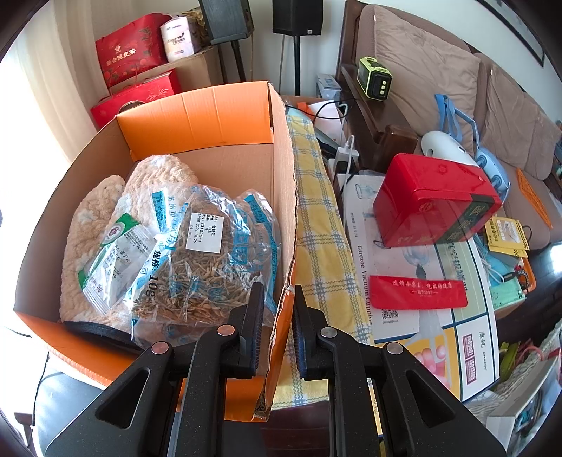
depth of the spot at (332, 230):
0.207 meters
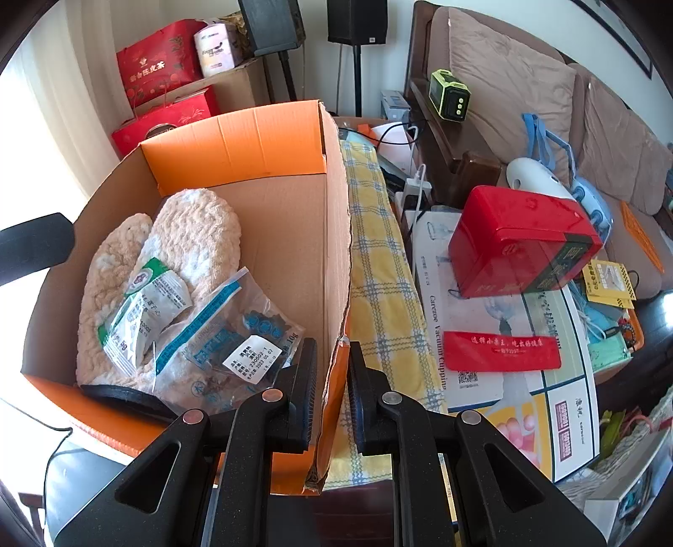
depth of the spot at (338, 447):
0.139 meters
